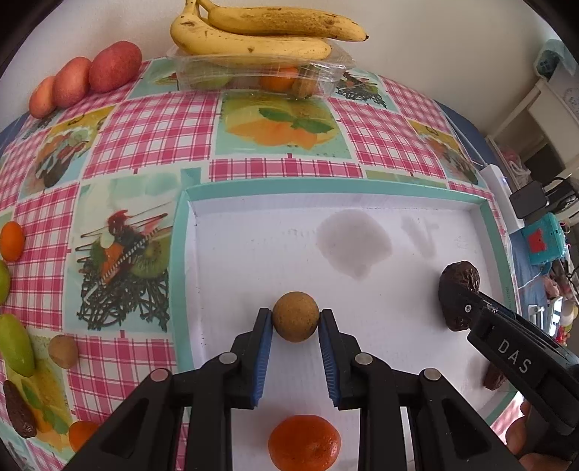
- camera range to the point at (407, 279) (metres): 0.153
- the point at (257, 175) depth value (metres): 0.160
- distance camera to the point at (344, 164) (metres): 0.180
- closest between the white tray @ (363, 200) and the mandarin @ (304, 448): mandarin
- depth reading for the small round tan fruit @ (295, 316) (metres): 0.103
